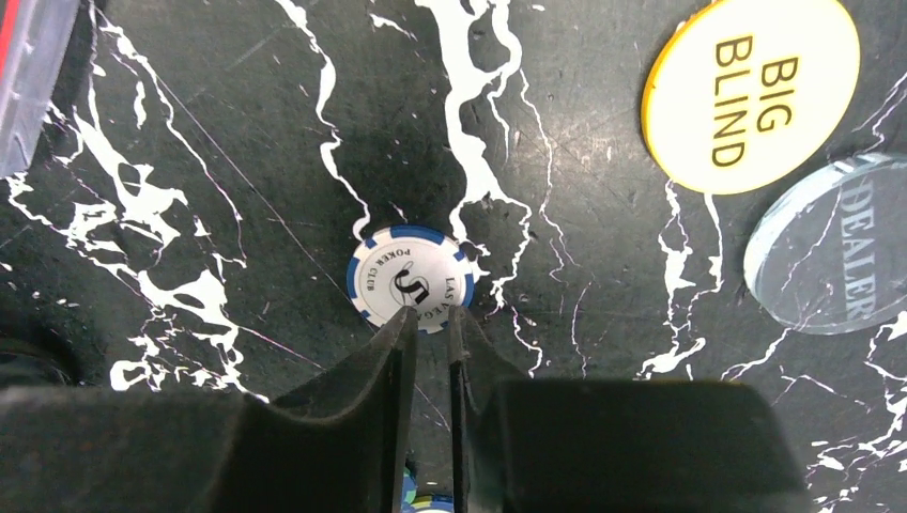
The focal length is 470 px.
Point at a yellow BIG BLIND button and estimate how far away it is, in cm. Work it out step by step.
Position in the image: (751, 84)
Endpoints: (643, 97), (850, 97)
Apparent span = 850 - 643 = 207 px
Physical span: about 5.1 cm
Depth = focal length * physical span / apparent span = 470 * 5.1 / 207 = 11.6 cm
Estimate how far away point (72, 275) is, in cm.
14.8
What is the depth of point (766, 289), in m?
0.143
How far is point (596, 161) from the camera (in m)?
0.128
